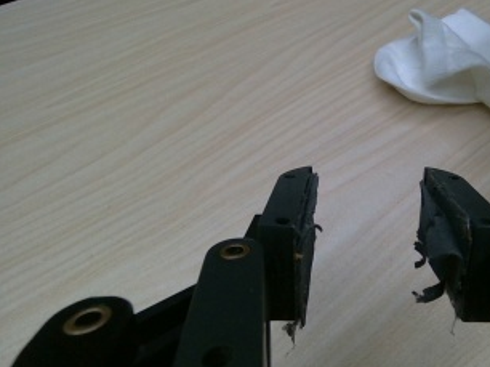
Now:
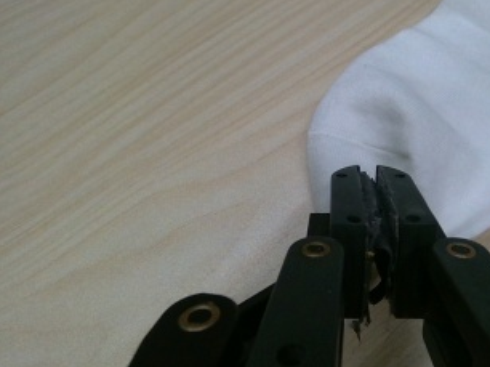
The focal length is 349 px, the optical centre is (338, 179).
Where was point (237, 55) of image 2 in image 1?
[312, 116]
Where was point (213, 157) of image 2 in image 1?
hidden
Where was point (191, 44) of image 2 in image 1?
[277, 106]
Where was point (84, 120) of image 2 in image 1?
[203, 157]
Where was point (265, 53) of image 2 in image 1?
[332, 116]
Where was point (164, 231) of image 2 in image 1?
hidden
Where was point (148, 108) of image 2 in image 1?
[249, 150]
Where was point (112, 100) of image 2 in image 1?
[222, 143]
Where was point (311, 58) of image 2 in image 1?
[366, 121]
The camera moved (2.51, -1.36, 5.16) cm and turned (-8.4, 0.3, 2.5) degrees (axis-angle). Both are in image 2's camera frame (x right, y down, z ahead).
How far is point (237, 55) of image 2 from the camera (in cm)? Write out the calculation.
In image 1: (312, 116)
Lens distortion: small
Corrected for the turn = (312, 116) rotated by (8.4, -0.3, -2.5) degrees = (305, 63)
Shift in x = 305 - 237 = 68 px
Pixels from centre = 305 - 338 = -33 px
Depth = (focal length · move right - pixels from centre · move ahead) / shift = (349 · 2.51 - (-33) · 5.16) / 68 = (875.99 - (-170.28)) / 68 = 1046.27 / 68 = 15.4 cm
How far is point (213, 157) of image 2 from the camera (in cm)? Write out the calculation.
In image 1: hidden, so can't triangulate
Depth ≈ 12.9 cm
